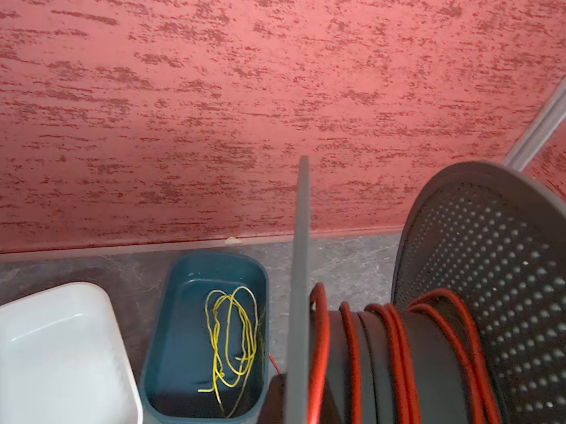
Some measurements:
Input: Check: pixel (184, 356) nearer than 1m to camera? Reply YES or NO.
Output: YES
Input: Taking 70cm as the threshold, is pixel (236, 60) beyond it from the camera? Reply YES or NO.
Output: NO
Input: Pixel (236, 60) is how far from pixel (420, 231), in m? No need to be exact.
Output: roughly 0.38m
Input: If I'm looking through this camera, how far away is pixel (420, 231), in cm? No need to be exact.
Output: About 16cm from the camera.
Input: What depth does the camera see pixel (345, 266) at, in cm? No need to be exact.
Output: About 73cm.
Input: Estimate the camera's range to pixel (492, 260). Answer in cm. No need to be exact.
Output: 11cm, roughly.
